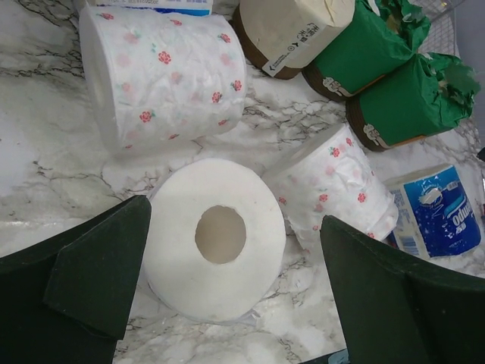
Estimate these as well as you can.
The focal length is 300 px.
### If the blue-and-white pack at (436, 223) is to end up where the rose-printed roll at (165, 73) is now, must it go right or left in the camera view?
left

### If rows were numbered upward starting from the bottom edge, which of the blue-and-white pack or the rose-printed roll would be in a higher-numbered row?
the rose-printed roll

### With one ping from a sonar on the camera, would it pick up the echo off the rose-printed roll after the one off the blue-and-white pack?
no

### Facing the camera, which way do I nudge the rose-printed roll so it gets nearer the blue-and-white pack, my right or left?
left

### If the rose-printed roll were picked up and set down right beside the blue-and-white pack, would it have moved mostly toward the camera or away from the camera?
away from the camera

